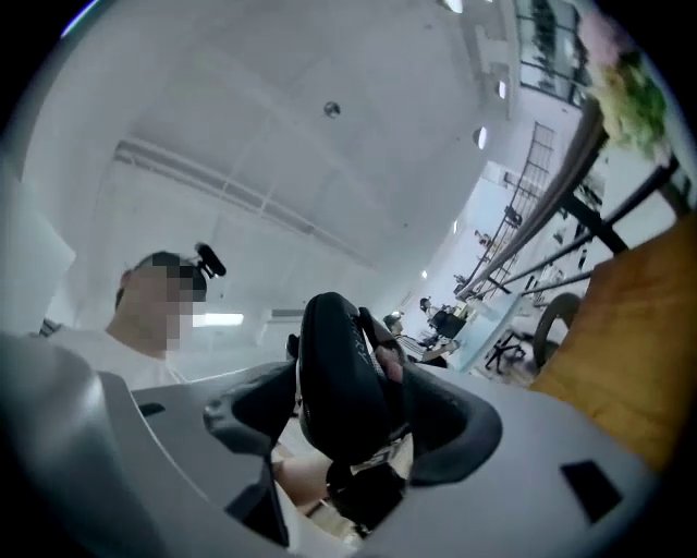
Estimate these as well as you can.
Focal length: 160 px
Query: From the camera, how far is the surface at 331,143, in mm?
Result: 2081 millimeters.
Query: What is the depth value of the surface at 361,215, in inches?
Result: 133.2 inches.
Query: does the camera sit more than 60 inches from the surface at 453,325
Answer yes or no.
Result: Yes.
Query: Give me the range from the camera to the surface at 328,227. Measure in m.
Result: 3.033 meters.
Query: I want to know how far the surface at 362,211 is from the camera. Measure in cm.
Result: 335.3 centimeters.
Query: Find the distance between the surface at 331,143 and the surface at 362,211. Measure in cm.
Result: 152.4 centimeters.
